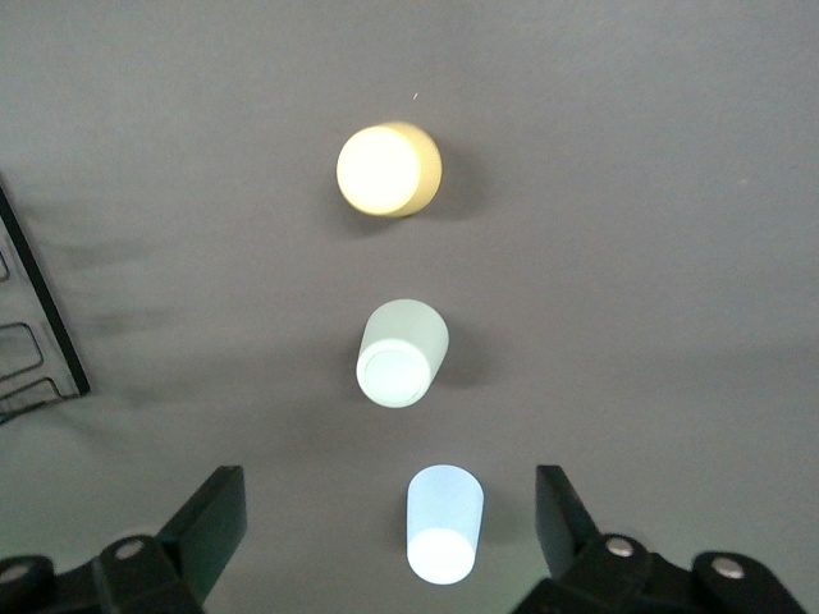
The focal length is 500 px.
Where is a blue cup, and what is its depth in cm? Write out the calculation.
Location: (444, 525)
Opposite edges: (441, 585), (447, 465)
Span in the image = √((447 - 441)² + (585 - 465)²) = 120 px
True span ≈ 10.7 cm
Depth = focal length × true span / span in the image = 500 × 10.7 / 120 = 44.6 cm
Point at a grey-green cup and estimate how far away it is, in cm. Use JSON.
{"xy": [401, 354], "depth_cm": 36.6}
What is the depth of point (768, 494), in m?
0.470
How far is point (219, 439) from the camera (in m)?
0.506
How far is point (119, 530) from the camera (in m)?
0.553
